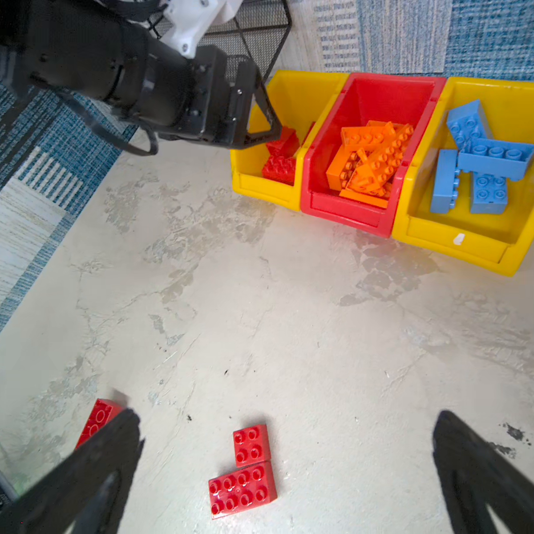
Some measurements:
> If one were laid flat on top of the other, which could completely hide the other from above, the yellow bin @ (529, 112) or the small glossy red brick @ (251, 438)?
the yellow bin
> If this image were split down the middle into two tiles, which tile would hold the yellow bin @ (529, 112), right or left?
right
> Is it false that the small glossy red brick @ (251, 438) is smaller than the yellow bin @ (529, 112) in real life?
no
